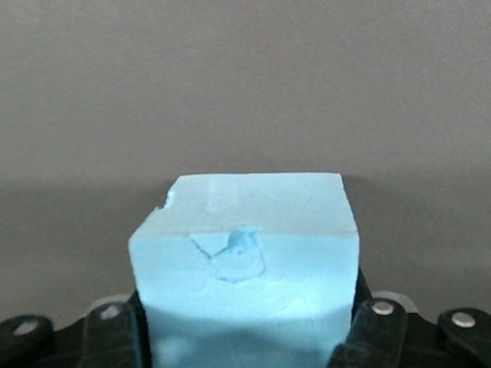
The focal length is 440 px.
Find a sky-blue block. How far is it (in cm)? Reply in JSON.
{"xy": [244, 262], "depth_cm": 11.7}
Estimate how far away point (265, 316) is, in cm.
12.0
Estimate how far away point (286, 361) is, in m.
0.124
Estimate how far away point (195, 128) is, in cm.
18.7
